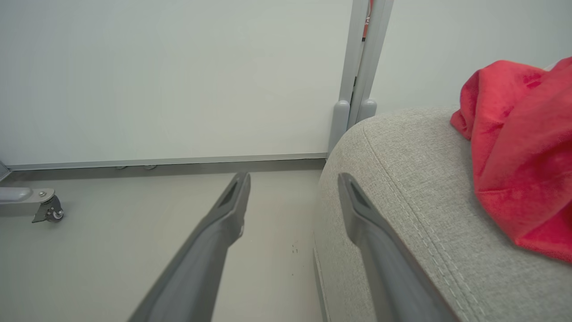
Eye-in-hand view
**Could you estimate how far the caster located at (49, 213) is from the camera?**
About 0.508 metres from the camera.

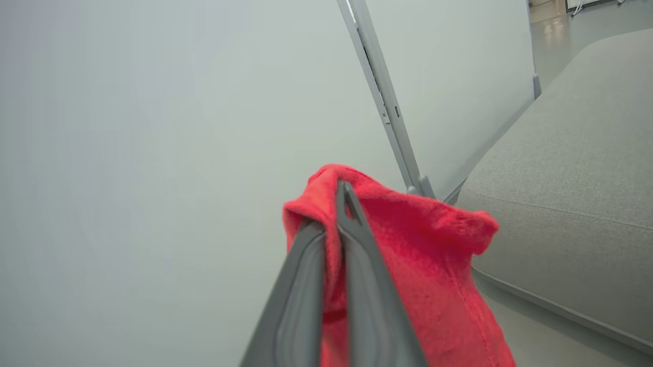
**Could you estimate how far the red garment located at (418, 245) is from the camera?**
About 0.127 metres from the camera.

